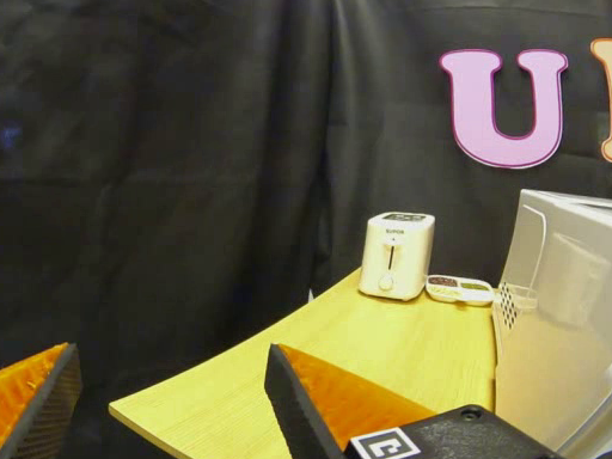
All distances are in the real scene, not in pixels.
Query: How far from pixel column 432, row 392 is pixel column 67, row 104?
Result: I get 62.8 centimetres.
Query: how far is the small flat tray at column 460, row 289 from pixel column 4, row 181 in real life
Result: Roughly 83.5 centimetres.
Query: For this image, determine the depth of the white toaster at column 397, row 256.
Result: Roughly 70.5 centimetres from the viewpoint.
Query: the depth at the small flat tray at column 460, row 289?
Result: The small flat tray at column 460, row 289 sits about 75.5 centimetres away.
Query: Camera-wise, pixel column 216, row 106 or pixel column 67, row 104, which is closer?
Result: The nearer one is pixel column 67, row 104.
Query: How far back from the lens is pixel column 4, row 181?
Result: 36.7 centimetres or so.
